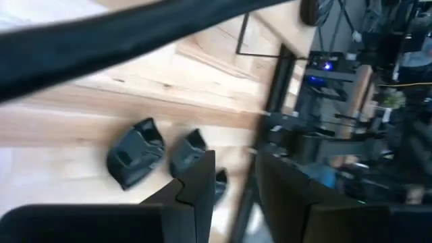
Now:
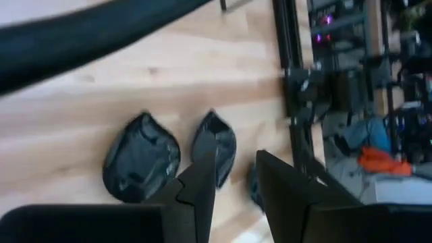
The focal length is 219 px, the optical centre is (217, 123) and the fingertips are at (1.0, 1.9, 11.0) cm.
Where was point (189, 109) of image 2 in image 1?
[181, 121]
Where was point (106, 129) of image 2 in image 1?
[118, 121]
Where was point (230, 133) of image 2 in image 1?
[204, 148]
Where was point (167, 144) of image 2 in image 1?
[158, 145]
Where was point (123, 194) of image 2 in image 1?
[116, 172]
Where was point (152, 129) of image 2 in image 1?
[150, 131]
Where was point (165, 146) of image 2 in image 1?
[156, 146]
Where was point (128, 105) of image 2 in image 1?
[140, 108]
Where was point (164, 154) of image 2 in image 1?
[153, 152]
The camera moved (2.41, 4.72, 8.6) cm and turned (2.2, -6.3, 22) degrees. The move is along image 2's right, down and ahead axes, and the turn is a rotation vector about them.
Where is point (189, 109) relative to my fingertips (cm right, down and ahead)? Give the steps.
Same point in image 1: (181, 121)
Lens distortion: small
Corrected for the turn = (181, 121) rotated by (-2.2, 6.3, -22) degrees = (208, 138)
Parallax in y = 138 - 109 = 29 px
Pixels from centre = 138 - 123 = 15 px
Depth = (focal length * move down - pixels from centre * move ahead) / parallax = (219 * 4.72 - 15 * 8.6) / 29 = (1033.68 - 129) / 29 = 904.68 / 29 = 31.2 cm
Right of the camera = (x - centre x) * depth / focal length = (189 - 217) * 31.2 / 219 = -4.0 cm
Down from the camera = (y - centre y) * depth / focal length = (109 - 123) * 31.2 / 219 = -2.0 cm
Offset = (right, down, depth) - fingertips = (-4.0, -2.0, 31.2) - (1.0, 1.9, 11.0) = (-5.0, -3.9, 20.2) cm
Between the fingers? no
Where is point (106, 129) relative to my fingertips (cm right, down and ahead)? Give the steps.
Same point in image 1: (118, 121)
Lens distortion: small
Corrected for the turn = (118, 121) rotated by (-2.2, 6.3, -22) degrees = (153, 161)
Parallax in x = 153 - 106 = 47 px
Pixels from centre = 153 - 217 = -64 px
Depth = (focal length * move right - pixels from centre * move ahead) / parallax = (219 * 2.41 - (-64) * 8.6) / 47 = (527.79 - (-550.4)) / 47 = 1078.19 / 47 = 22.9 cm
Right of the camera = (x - centre x) * depth / focal length = (106 - 217) * 22.9 / 219 = -11.6 cm
Down from the camera = (y - centre y) * depth / focal length = (129 - 123) * 22.9 / 219 = 0.6 cm
Offset = (right, down, depth) - fingertips = (-11.6, 0.6, 22.9) - (1.0, 1.9, 11.0) = (-12.6, -1.3, 11.9) cm
Between the fingers? no
